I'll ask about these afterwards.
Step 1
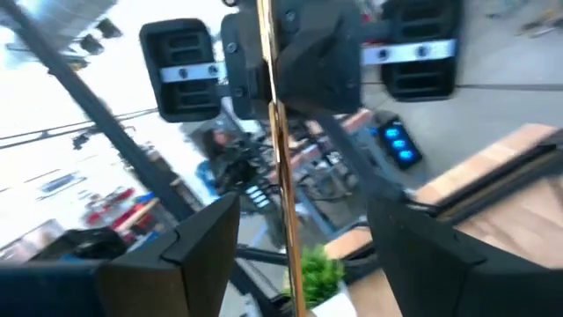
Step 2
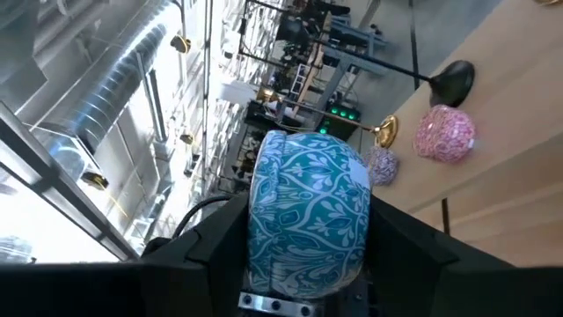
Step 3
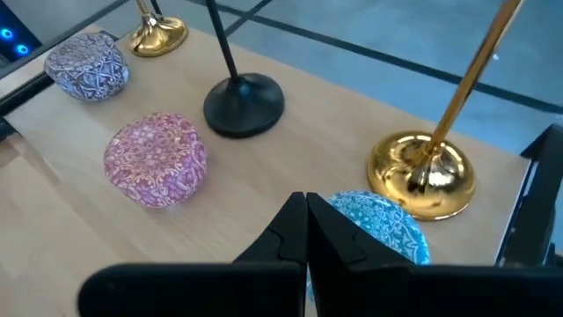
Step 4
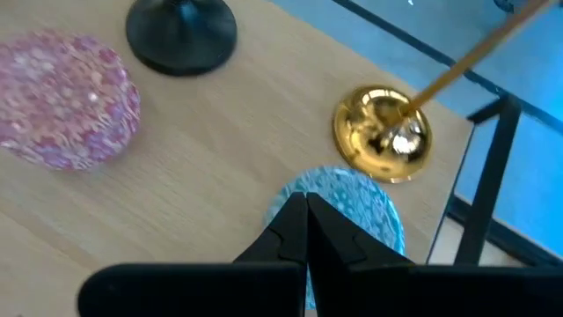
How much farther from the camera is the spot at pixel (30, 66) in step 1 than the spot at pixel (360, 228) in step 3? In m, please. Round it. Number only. 3.1
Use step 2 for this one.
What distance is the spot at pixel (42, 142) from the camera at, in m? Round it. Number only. 2.3
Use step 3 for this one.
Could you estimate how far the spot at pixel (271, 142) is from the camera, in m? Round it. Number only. 0.2
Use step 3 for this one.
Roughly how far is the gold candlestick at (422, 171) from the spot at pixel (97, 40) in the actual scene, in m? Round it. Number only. 0.3
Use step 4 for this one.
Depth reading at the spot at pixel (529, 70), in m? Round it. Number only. 1.6
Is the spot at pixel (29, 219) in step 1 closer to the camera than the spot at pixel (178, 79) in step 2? yes
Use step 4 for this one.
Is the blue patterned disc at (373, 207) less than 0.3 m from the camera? yes
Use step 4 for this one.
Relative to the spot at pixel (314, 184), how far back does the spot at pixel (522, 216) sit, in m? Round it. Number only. 1.2
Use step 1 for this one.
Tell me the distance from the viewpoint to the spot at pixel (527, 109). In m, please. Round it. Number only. 2.2
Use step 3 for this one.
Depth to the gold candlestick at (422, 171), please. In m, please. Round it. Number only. 0.2
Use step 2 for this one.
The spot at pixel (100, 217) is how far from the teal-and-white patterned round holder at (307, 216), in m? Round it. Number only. 2.9
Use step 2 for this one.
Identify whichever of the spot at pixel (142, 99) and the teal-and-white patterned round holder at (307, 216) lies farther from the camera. spot at pixel (142, 99)
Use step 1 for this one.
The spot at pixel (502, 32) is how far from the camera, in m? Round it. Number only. 4.0
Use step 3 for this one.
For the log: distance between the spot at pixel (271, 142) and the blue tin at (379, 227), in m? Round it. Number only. 0.1
